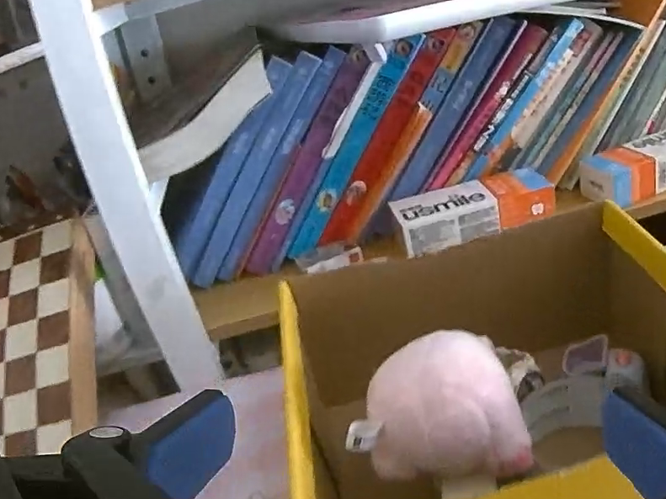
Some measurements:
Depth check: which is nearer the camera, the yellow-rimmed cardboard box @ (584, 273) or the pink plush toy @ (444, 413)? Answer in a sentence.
Between the yellow-rimmed cardboard box @ (584, 273) and the pink plush toy @ (444, 413), the lens is nearest to the pink plush toy.
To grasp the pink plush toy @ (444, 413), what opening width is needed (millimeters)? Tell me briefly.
The pink plush toy @ (444, 413) is approximately 75 mm in width.
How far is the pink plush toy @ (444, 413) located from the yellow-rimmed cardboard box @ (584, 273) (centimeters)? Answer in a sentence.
The distance of the pink plush toy @ (444, 413) from the yellow-rimmed cardboard box @ (584, 273) is about 21 cm.
